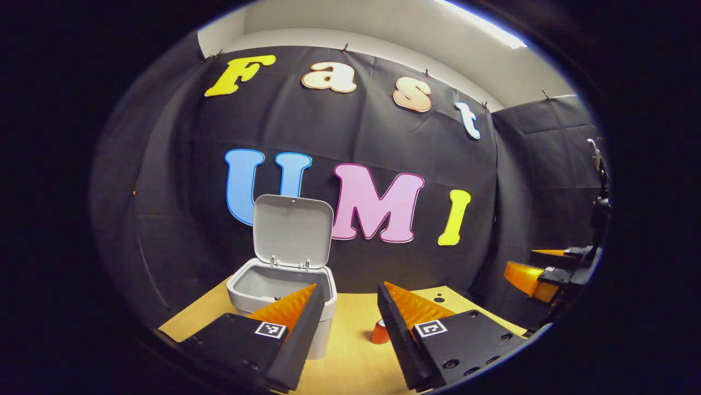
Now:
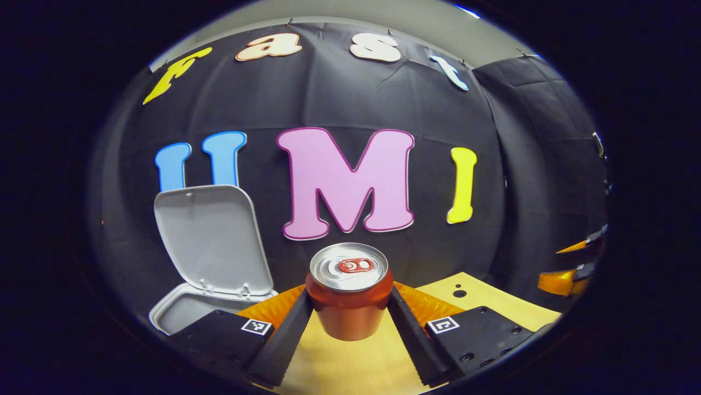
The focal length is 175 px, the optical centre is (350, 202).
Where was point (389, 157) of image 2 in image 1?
[404, 193]
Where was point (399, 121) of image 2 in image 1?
[417, 167]
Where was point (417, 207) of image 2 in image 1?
[417, 229]
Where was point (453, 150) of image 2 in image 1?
[452, 192]
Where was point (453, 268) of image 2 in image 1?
[439, 280]
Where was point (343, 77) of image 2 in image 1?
[385, 126]
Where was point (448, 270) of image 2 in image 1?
[435, 281]
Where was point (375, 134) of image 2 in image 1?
[399, 175]
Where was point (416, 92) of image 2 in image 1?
[434, 142]
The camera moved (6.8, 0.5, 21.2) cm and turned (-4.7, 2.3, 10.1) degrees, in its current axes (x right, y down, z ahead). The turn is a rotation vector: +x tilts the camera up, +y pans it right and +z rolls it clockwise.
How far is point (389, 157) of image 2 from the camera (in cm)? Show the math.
Match in image 1: (404, 193)
Lens distortion: too large to triangulate
Depth by eye ≈ 44.3 cm
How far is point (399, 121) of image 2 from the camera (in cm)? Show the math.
Match in image 1: (417, 167)
Lens distortion: too large to triangulate
Depth by eye ≈ 43.8 cm
